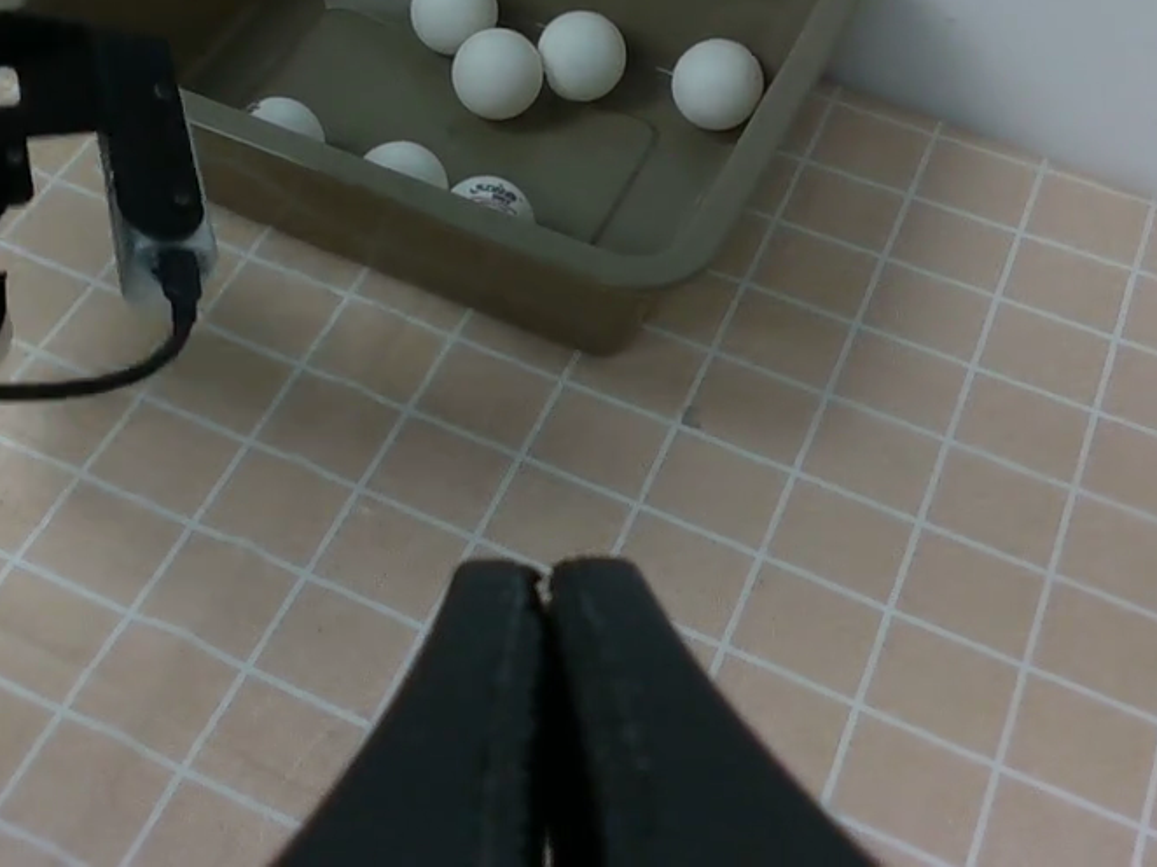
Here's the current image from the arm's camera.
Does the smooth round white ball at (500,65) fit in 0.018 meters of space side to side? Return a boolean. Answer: false
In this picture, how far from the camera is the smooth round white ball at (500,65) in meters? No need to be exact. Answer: 0.69
